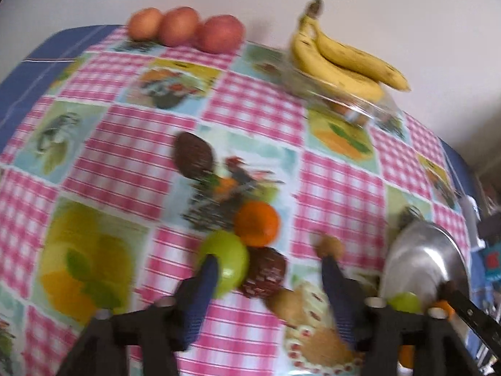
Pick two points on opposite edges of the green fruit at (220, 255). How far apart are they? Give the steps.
Physical size ≈ 4.4 cm
Edges: (208, 235), (238, 286)
Size in pixels = sqrt((238 - 208)^2 + (286 - 235)^2) = 59 px
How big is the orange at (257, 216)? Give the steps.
Physical size ≈ 3.7 cm
Edges: (257, 200), (257, 246)
Size in pixels = 246 - 200 = 46 px
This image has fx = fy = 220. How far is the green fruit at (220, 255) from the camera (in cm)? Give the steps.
Depth = focal length * physical size / size in pixels = 220 * 4.4 / 59 = 16.4 cm
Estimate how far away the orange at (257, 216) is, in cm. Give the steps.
Depth = focal length * physical size / size in pixels = 220 * 3.7 / 46 = 17.7 cm
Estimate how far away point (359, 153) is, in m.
0.282
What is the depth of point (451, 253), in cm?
24.4
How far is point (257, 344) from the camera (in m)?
0.158
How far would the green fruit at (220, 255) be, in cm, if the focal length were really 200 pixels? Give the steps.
Depth = focal length * physical size / size in pixels = 200 * 4.4 / 59 = 14.9 cm
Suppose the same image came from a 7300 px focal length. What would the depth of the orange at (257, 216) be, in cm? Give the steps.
Depth = focal length * physical size / size in pixels = 7300 * 3.7 / 46 = 587.2 cm
